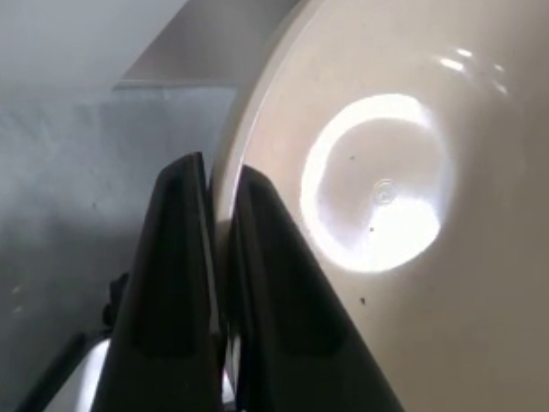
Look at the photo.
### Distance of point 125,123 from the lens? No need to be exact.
81 centimeters

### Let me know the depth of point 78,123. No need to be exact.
77 centimeters

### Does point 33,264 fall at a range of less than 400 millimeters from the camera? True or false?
false

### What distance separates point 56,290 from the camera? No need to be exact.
73 centimeters

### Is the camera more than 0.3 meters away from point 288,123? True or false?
false

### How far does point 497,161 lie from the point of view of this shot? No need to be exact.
18 centimeters

